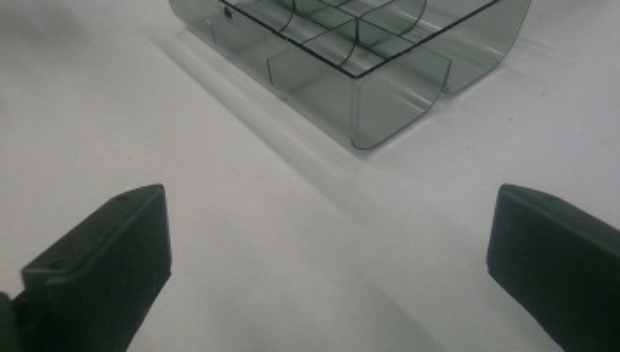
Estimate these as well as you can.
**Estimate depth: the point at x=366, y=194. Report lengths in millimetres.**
I'd estimate 160 mm.

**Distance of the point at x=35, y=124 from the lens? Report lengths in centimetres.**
Roughly 20.1 cm from the viewpoint.

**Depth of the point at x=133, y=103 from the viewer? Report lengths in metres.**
That's 0.209 m.

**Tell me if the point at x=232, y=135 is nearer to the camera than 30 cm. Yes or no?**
yes

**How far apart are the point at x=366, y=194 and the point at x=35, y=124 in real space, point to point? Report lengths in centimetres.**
Around 18.4 cm.

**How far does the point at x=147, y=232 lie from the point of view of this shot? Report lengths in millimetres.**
Somewhere near 75 mm.

